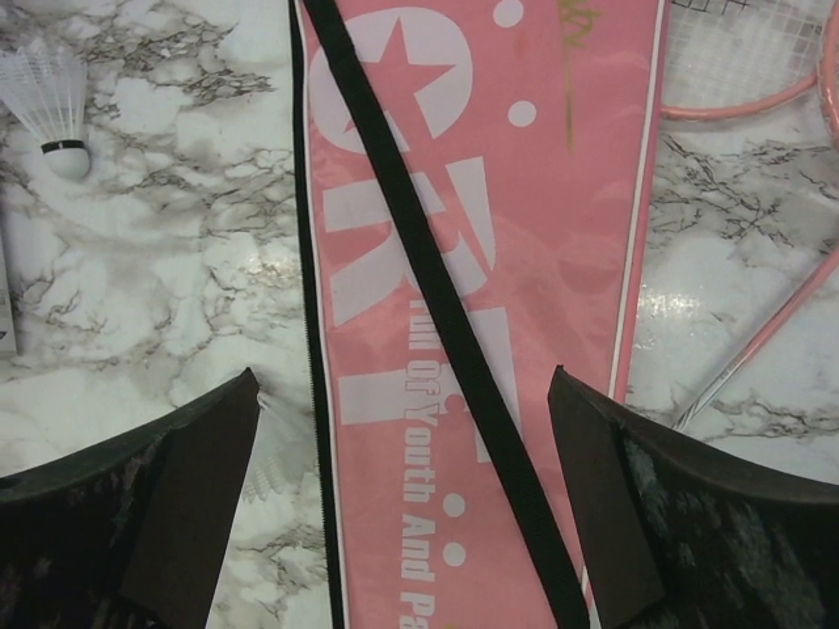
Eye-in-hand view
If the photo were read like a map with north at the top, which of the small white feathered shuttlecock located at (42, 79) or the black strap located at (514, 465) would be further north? the small white feathered shuttlecock
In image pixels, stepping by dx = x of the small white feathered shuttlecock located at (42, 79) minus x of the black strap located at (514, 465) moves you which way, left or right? left
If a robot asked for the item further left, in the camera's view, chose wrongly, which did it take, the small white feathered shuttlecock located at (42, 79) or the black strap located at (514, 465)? the black strap
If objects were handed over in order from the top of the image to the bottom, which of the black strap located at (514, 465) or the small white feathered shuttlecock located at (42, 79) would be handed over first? the small white feathered shuttlecock
